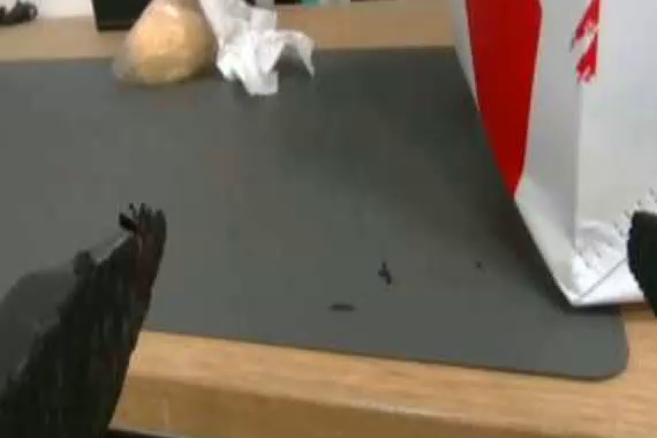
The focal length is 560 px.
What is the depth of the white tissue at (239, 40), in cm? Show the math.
Real span ≈ 6.8 cm
Endpoints: (220, 70), (260, 8)
Span in pixels = √((260 - 220)² + (70 - 8)²) = 74 px
Distance = focal length × real span / span in pixels = 560 × 6.8 / 74 = 51.5 cm
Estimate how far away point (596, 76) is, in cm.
20.1
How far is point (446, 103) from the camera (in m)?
0.454
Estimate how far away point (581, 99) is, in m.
0.205
